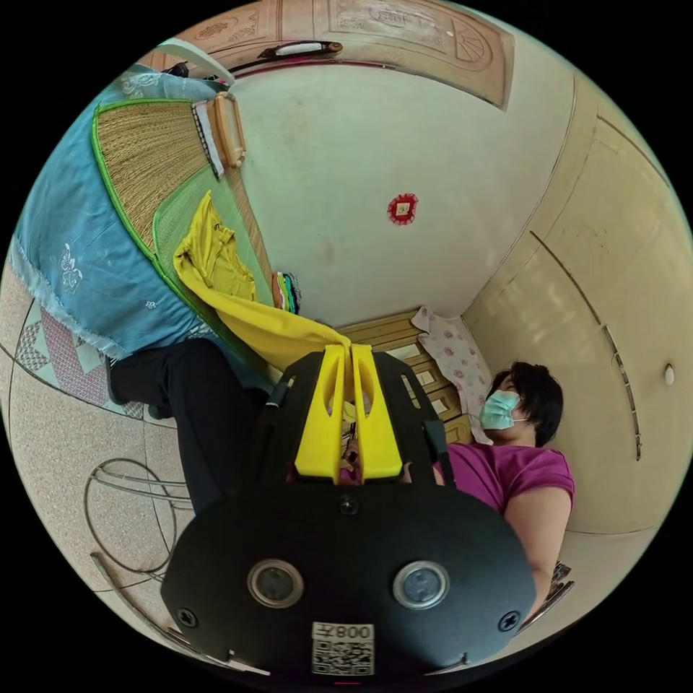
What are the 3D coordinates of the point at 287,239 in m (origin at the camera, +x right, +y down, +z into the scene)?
(-0.519, -0.935, 1.484)

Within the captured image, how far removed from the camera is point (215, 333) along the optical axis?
1.737 ft

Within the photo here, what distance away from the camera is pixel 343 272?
1.985 meters

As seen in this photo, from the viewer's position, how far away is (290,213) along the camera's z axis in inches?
50.73

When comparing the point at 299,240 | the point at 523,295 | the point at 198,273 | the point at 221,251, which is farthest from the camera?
the point at 523,295

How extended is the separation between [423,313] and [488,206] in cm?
168.0

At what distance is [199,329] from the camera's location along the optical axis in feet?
1.638

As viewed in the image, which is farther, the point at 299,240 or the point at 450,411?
the point at 450,411

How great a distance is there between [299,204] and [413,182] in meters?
0.917

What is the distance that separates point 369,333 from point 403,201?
170.6 centimetres

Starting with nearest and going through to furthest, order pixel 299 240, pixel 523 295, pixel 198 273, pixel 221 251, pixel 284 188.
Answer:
pixel 198 273
pixel 221 251
pixel 284 188
pixel 299 240
pixel 523 295

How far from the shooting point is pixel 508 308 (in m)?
2.436

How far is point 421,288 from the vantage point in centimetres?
251.8

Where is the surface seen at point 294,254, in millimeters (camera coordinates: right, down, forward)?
(-496, -862, 1632)

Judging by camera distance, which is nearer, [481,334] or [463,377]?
[463,377]

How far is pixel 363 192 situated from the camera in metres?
1.270

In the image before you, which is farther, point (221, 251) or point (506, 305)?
point (506, 305)

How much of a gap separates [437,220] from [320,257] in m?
1.188

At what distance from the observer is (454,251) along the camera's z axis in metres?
2.010

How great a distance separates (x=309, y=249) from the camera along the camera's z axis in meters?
1.633

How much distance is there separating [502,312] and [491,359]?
837mm

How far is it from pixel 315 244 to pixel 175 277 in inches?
57.52

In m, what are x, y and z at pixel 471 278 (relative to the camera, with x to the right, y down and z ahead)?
(1.753, -1.073, 2.527)
